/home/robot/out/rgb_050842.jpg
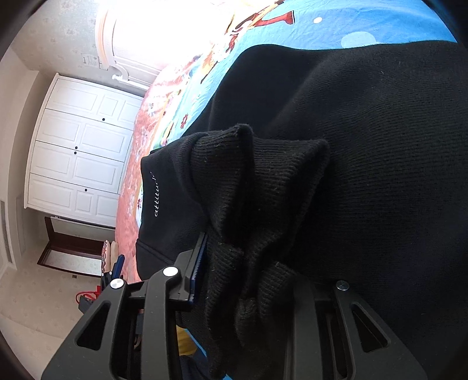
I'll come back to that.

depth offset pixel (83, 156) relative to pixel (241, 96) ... 141.2 centimeters
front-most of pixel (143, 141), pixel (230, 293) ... Pixel (230, 293)
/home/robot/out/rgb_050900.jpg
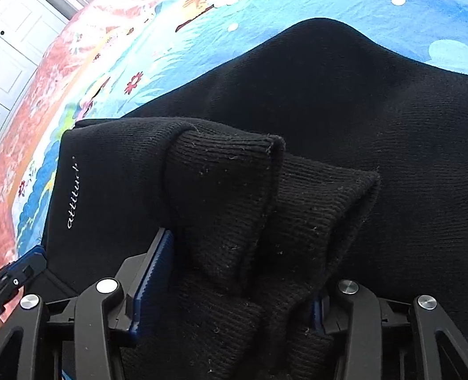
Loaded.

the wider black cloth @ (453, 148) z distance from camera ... 8.3 centimeters
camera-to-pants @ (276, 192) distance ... 8.7 centimeters
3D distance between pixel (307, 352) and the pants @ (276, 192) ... 5.2 centimeters
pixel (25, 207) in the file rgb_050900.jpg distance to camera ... 45.6 centimeters
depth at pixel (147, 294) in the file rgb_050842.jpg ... 6.2 centimeters
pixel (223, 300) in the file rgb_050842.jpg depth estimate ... 7.5 centimeters
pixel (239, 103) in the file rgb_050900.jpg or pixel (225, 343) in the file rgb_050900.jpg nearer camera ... Pixel (225, 343) in the file rgb_050900.jpg
